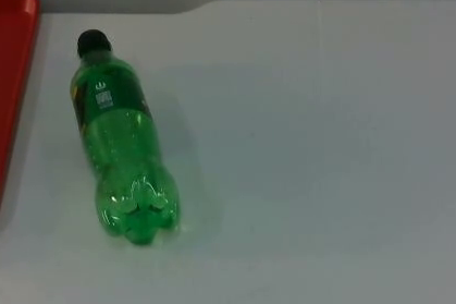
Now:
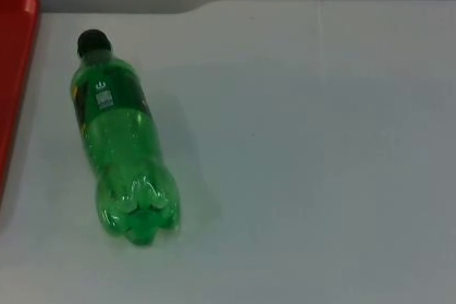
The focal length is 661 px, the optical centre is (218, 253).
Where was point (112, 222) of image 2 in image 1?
[112, 223]
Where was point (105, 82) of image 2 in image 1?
[104, 82]
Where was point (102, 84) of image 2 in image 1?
[102, 84]
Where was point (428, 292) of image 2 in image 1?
[427, 291]
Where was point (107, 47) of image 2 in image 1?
[106, 47]
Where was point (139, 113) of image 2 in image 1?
[139, 114]
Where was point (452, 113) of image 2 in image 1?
[451, 112]
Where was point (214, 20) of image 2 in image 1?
[214, 19]
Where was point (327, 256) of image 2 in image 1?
[326, 256]
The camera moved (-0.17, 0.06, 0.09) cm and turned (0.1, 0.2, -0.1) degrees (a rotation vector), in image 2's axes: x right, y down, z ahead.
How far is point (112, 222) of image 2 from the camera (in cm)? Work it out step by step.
Match in image 1: (112, 223)
Lens distortion: small
Without the rotation = (112, 223) rotated by (-0.1, -0.2, 0.1) degrees = (110, 224)
Parallax in x = 110 − 112 = -2 px, too small to triangulate
Depth ≈ 48.1 cm
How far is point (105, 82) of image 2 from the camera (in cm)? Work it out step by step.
Match in image 1: (104, 82)
Lens distortion: small
Without the rotation = (104, 82) rotated by (-0.1, -0.2, 0.1) degrees = (102, 83)
Parallax in x = 102 − 105 = -3 px, too small to triangulate
Depth ≈ 53.3 cm
